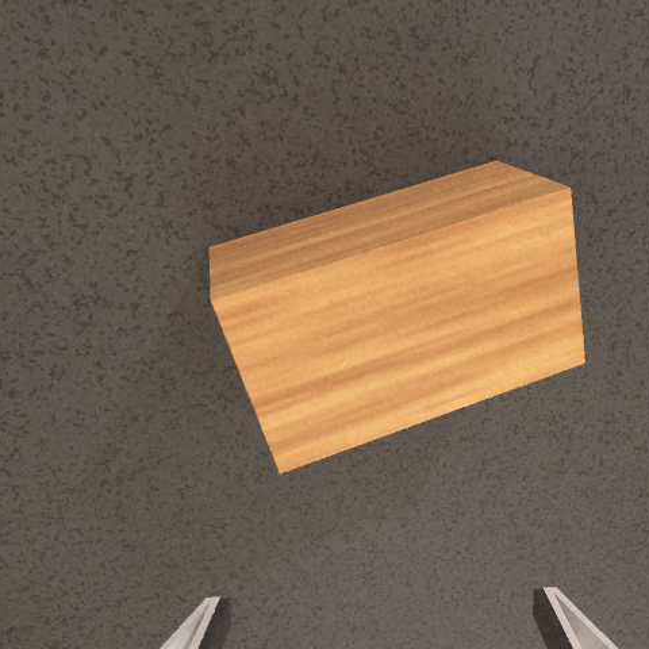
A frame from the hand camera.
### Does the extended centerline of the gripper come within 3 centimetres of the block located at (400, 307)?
nope

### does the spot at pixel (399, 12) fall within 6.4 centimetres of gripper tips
nope

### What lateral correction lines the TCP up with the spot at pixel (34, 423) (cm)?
10.5 centimetres left, approximately.

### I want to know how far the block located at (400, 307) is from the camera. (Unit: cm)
Looks like 15.1 centimetres.

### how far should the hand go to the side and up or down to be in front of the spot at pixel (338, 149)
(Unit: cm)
Shift it 1.2 centimetres left and 10.8 centimetres up.

